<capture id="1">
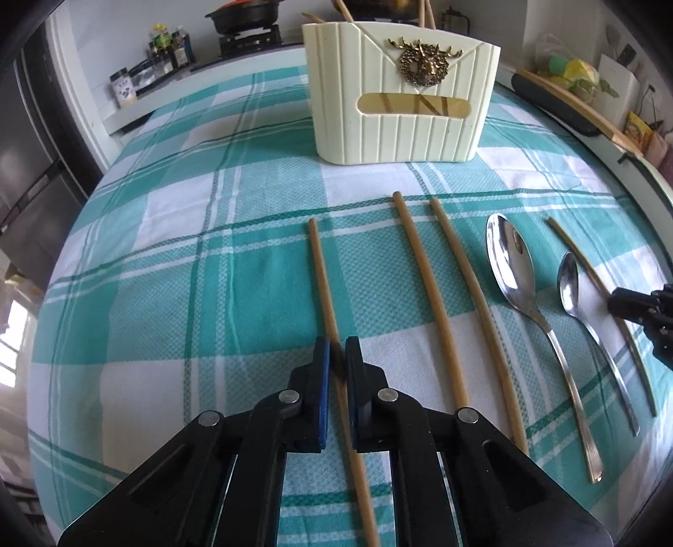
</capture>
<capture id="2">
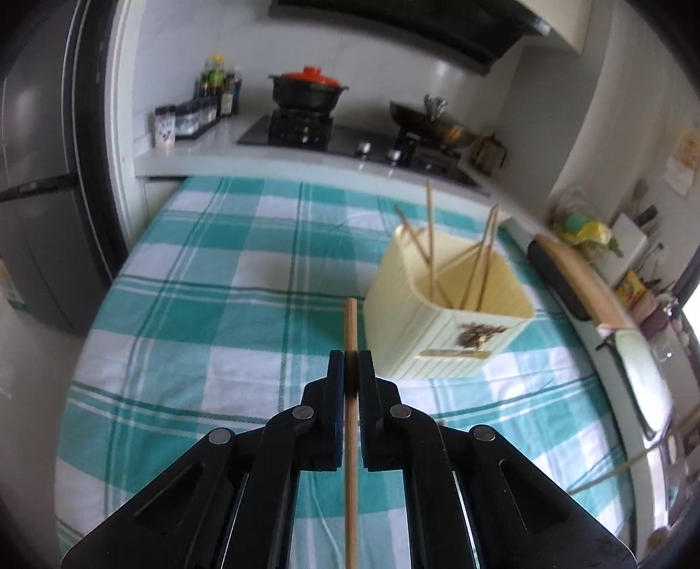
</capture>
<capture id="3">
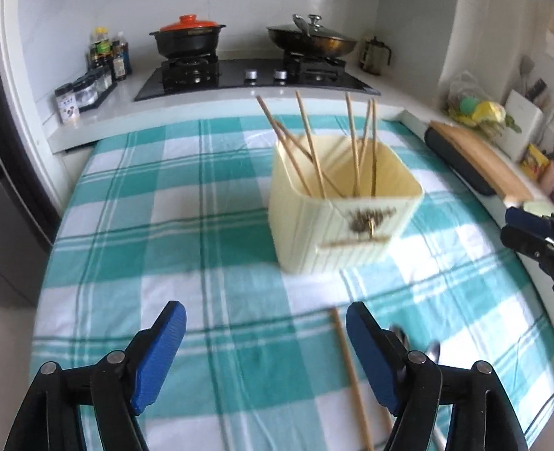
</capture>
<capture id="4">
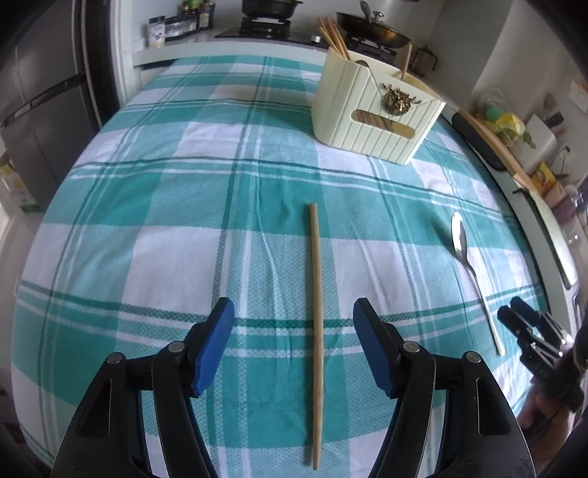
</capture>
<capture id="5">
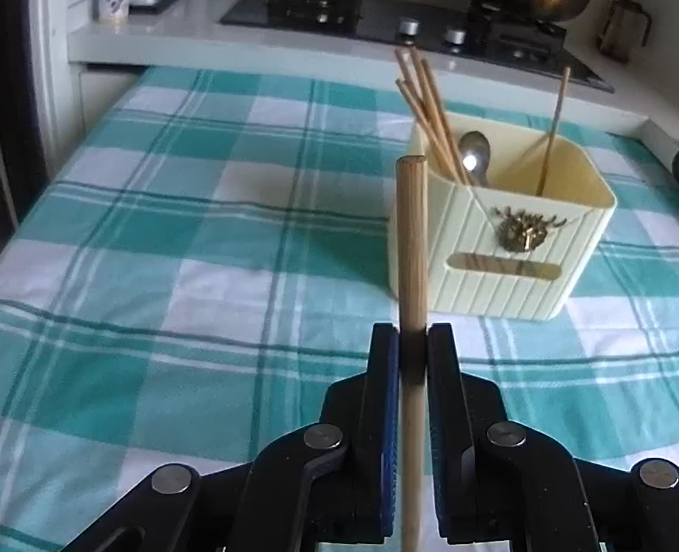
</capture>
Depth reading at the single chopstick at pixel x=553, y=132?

I'd estimate 0.416 m.

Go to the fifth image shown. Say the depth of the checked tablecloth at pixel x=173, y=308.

About 0.374 m.

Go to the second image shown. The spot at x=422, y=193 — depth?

0.618 m or so.

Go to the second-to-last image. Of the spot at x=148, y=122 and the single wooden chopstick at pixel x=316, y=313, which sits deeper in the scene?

The spot at x=148, y=122, by depth.

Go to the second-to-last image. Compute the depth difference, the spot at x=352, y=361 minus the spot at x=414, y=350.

0.083 m behind.

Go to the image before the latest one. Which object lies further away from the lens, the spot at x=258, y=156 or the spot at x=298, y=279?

It's the spot at x=258, y=156.

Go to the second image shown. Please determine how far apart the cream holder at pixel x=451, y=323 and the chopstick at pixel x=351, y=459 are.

Estimated: 0.154 m.

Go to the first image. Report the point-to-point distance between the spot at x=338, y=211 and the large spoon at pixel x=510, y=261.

They're about 0.121 m apart.

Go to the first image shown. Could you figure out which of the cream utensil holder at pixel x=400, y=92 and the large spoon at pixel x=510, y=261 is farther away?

the cream utensil holder

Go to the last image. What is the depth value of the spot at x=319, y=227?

It's 0.469 m away.

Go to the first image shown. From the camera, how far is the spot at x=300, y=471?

I'd estimate 0.096 m.

